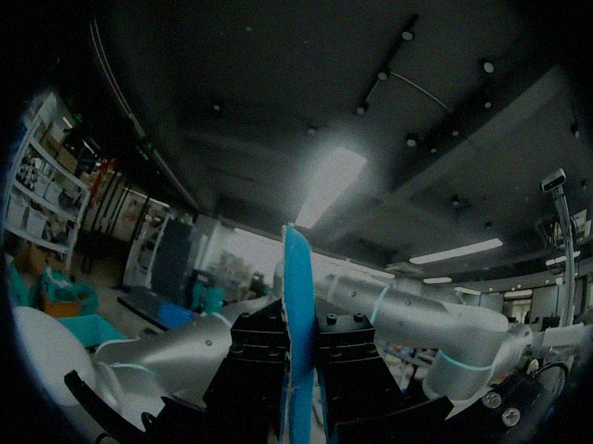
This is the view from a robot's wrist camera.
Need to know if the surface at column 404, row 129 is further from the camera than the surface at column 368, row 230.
Nope.
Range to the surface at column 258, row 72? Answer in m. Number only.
1.52
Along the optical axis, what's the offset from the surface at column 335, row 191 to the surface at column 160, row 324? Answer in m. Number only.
-1.18
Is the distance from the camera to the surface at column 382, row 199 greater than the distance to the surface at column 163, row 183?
Nope.
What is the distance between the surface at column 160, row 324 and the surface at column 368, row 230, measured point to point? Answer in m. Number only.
3.83
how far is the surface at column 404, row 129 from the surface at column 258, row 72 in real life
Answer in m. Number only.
1.66
